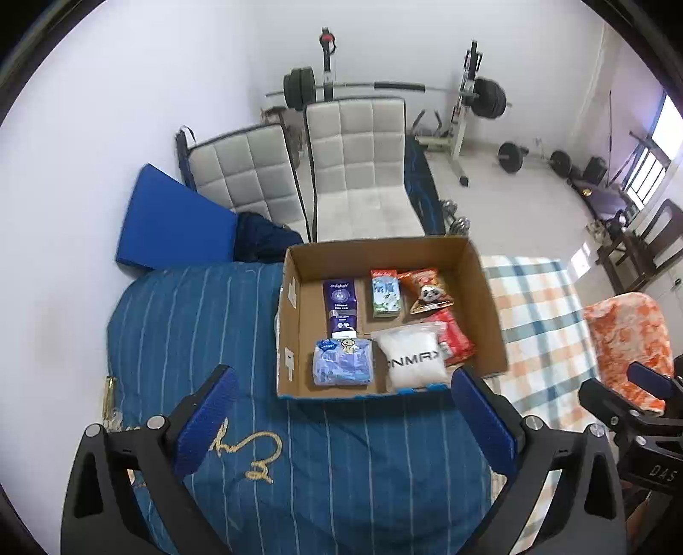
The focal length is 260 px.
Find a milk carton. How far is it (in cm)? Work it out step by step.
Position in the image: (385, 295)
Opposite edges: (385, 269), (387, 317)
Size in pixels = √((387 - 385)² + (317 - 269)²) = 48 px
Physical size ≈ 9.1 cm
Distance from the camera = focal length × physical size / size in pixels = 260 × 9.1 / 48 = 49.3 cm
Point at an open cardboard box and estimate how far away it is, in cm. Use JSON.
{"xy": [487, 299], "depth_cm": 38.0}
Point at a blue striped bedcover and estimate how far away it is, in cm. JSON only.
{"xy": [192, 325], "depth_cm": 46.4}
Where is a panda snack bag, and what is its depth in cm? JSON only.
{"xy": [427, 290], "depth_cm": 44.0}
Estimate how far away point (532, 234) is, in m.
1.461
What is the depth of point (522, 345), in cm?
42.7
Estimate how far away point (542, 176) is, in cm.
181.3
